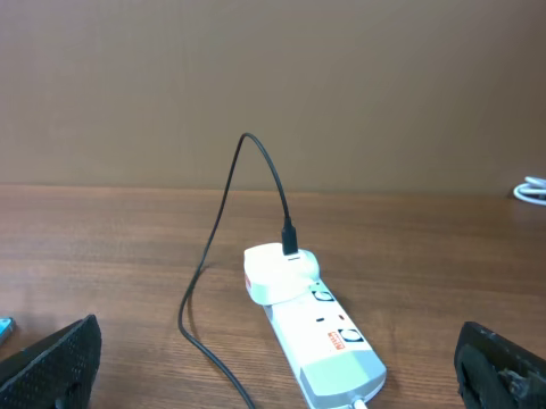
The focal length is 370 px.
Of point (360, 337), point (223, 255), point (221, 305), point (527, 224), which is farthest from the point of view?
point (527, 224)

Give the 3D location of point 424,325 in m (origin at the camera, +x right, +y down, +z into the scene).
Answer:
(0.146, 0.116, 0.350)

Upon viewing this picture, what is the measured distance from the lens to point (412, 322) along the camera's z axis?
1.160 feet

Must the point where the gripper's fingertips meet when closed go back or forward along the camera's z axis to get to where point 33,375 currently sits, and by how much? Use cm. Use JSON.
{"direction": "back", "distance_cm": 2.4}

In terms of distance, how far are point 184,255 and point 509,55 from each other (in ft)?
1.737

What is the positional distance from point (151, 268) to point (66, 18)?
0.421 metres

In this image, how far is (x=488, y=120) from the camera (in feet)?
1.835

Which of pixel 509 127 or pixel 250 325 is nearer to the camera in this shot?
pixel 250 325

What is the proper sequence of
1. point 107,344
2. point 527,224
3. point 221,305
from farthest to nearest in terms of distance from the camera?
point 527,224 → point 221,305 → point 107,344

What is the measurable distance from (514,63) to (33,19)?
0.728 m

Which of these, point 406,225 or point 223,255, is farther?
point 406,225

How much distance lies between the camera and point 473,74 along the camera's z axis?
0.533m

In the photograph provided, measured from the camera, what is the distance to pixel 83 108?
2.072 feet

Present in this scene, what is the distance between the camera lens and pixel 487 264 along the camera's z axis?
0.436 m

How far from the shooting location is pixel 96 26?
1.863 feet

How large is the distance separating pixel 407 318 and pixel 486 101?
379 millimetres

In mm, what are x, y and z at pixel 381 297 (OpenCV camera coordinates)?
(115, 98, 388)

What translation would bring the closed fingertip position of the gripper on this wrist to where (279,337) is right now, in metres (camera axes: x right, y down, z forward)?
(0.005, 0.086, 0.239)

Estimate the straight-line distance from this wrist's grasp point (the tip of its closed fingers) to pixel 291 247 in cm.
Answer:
26.3

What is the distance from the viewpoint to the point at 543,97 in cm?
53.5

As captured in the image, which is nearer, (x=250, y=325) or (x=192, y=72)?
(x=250, y=325)

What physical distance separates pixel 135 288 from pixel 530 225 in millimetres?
536

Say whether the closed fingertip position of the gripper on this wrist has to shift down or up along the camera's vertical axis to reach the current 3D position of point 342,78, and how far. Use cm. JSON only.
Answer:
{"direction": "up", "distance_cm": 22.6}

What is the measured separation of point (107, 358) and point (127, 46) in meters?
0.465

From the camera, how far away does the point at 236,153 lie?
62.3 cm

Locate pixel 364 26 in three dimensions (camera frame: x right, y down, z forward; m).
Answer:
(0.131, -0.255, 0.523)

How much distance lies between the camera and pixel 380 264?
444 mm
